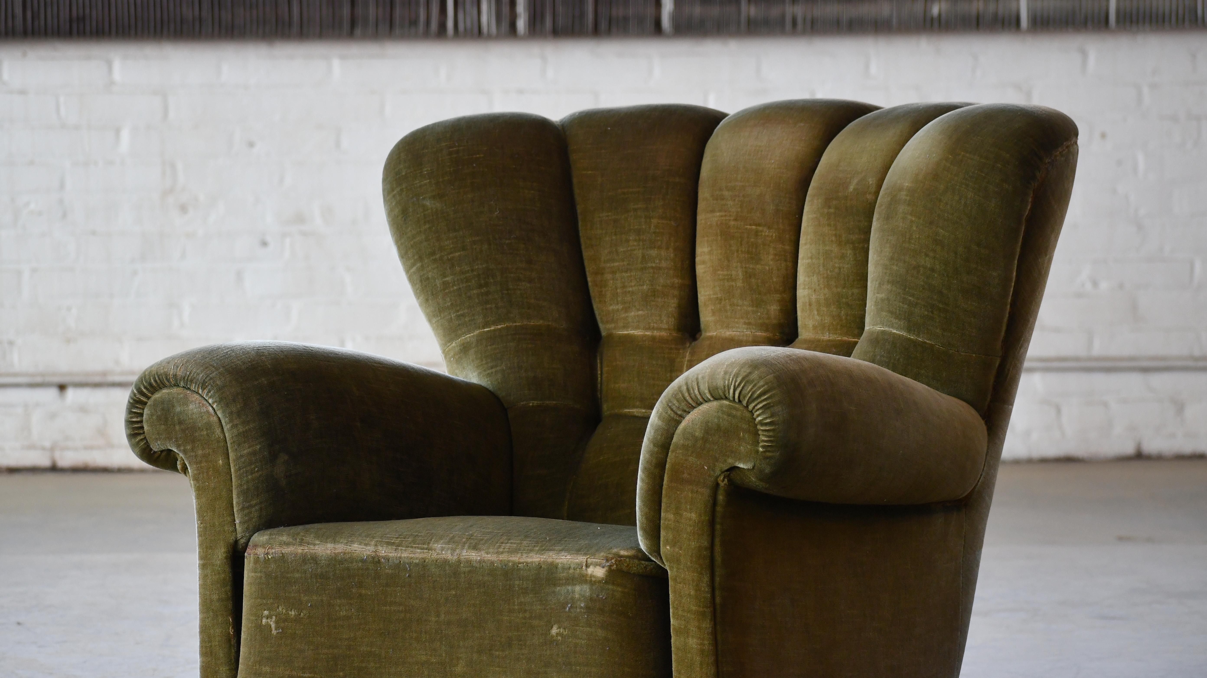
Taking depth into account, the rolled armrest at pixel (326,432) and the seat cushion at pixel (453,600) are thirty-three centimetres apart.
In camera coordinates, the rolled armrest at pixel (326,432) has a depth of two hundred three centimetres.
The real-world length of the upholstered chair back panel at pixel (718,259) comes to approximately ninety-three centimetres.
